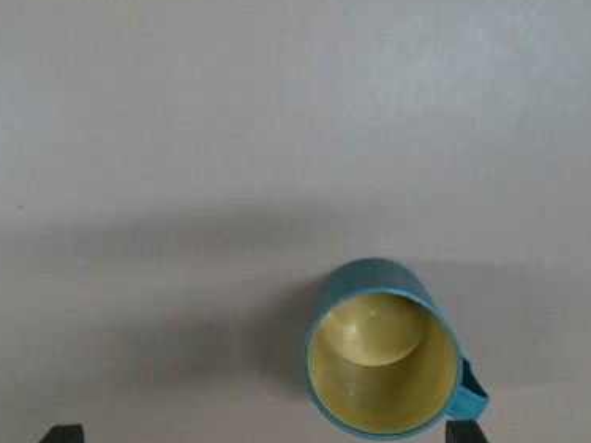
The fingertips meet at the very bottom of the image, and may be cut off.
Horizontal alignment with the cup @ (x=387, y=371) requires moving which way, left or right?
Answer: right
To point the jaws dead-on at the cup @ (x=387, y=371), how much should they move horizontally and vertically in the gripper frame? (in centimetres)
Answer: right: 6.5 cm, down: 7.4 cm
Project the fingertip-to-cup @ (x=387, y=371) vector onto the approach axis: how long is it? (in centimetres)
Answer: about 23.0 cm
